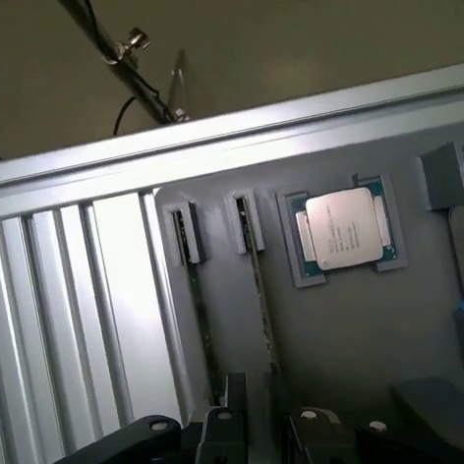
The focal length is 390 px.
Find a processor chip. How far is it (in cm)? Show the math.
Position in the image: (344, 230)
Opposite edges: (339, 192), (352, 264)
Apparent size = sqrt((352 - 339)**2 + (264 - 192)**2) = 73 px
True size ~ 4.1 cm
Depth = focal length * true size / apparent size = 390 * 4.1 / 73 = 21.9 cm
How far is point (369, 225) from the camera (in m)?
0.216
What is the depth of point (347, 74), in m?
1.089
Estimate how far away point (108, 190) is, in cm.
24.2
